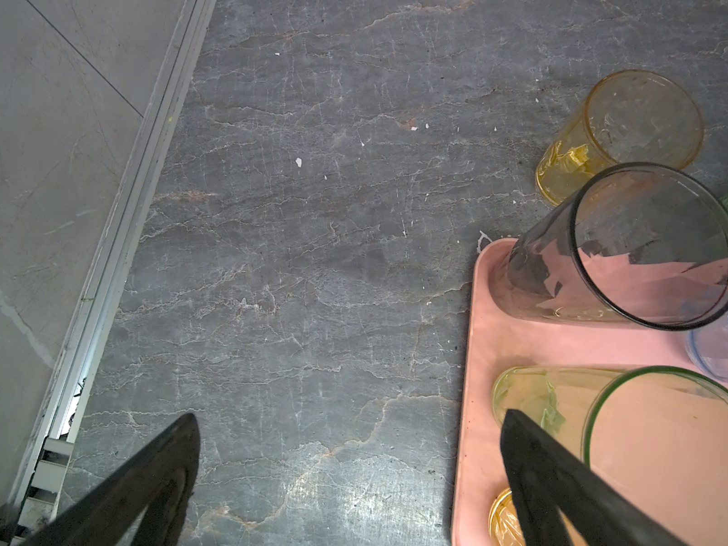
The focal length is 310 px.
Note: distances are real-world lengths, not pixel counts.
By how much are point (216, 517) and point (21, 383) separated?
24.3 cm

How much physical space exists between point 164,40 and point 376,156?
0.342 m

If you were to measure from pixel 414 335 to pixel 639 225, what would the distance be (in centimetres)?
17.7

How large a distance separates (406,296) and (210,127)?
27.8 cm

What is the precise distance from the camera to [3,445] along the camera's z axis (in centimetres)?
29.7

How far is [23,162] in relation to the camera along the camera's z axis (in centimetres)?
26.5

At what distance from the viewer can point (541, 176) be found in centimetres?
30.9

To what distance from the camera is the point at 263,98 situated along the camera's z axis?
337mm

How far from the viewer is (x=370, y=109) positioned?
0.334 meters

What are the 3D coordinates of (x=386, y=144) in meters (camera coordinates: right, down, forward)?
(0.024, -0.130, 0.326)

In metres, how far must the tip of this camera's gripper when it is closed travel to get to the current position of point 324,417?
0.199

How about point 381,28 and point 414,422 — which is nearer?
point 414,422

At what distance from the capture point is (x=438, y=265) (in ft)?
0.995

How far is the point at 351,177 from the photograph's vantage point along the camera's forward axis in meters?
0.319

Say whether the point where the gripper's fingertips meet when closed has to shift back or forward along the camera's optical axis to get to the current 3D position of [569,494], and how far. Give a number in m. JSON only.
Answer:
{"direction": "back", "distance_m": 0.025}

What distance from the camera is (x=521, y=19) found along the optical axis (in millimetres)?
355

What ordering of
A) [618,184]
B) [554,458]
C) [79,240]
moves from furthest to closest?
[79,240] > [618,184] > [554,458]

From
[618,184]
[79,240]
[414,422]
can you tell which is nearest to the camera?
[618,184]

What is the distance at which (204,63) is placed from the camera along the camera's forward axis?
0.346 metres

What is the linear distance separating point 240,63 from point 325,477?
0.419 meters

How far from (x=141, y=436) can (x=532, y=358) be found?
35.9cm

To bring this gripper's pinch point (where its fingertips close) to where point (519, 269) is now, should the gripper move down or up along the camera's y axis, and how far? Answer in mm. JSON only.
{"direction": "up", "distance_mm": 50}

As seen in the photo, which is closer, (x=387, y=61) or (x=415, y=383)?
(x=415, y=383)

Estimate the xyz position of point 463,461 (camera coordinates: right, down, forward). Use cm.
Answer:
(8.4, 14.9, 27.0)

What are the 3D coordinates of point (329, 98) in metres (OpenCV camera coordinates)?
(-0.040, -0.184, 0.336)

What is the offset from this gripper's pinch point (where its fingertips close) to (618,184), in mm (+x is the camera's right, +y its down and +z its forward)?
(149, -94, 81)

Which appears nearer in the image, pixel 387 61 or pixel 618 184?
pixel 618 184
